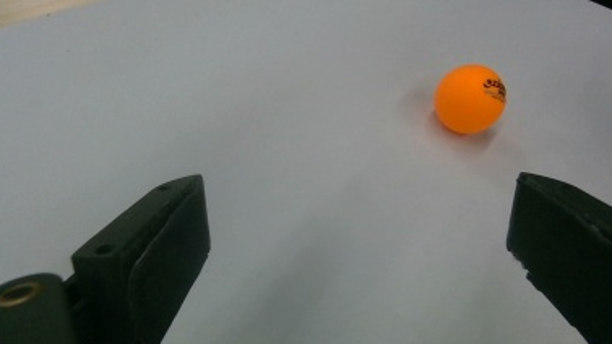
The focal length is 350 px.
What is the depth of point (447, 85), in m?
0.20
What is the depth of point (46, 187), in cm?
16.8
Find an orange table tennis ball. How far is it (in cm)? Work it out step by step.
Pixel: (469, 91)
Edges: (446, 75), (493, 122)
Span in the image = √((493 − 446)² + (122 − 75)²) = 66 px
True span ≈ 3.7 cm
Distance from the camera = focal length × true span ÷ span in the image = 350 × 3.7 ÷ 66 = 19.6 cm
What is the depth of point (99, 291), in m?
0.06
